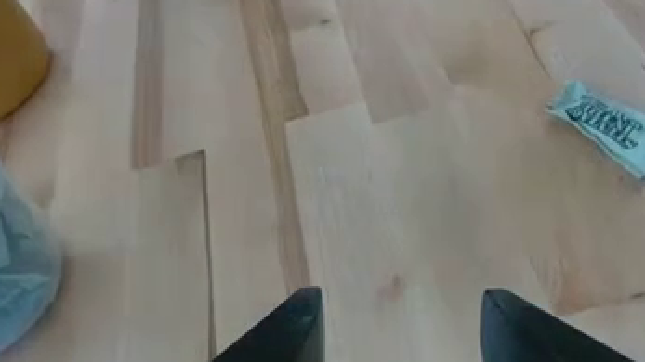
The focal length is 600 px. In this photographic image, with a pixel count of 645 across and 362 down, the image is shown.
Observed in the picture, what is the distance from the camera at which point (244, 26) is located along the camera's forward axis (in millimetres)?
379

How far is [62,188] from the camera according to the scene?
331mm

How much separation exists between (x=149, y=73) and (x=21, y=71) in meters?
0.082

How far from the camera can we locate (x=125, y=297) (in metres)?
0.273

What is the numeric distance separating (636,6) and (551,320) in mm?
270

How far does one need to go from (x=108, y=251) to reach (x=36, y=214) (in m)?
0.037

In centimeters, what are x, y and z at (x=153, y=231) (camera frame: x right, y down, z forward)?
(-8.1, 2.4, 29.3)

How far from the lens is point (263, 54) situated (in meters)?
0.357

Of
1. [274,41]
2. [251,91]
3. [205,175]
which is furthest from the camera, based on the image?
[274,41]

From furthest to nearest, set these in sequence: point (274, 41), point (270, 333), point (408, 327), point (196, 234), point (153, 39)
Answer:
point (153, 39) → point (274, 41) → point (196, 234) → point (408, 327) → point (270, 333)

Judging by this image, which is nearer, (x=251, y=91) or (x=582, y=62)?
(x=582, y=62)

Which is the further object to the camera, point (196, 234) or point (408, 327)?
point (196, 234)

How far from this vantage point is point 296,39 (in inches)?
14.02

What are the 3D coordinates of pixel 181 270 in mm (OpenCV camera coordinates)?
(-64, 41, 274)

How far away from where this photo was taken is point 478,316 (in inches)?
8.74

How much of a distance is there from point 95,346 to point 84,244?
6.0cm

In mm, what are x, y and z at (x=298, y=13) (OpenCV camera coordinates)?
(-14, -101, 373)

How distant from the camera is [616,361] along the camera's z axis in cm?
7.3

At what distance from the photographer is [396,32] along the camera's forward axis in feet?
1.105

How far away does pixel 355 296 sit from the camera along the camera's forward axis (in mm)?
242

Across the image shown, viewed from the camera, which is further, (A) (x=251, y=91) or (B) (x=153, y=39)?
(B) (x=153, y=39)

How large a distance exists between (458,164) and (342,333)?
93mm
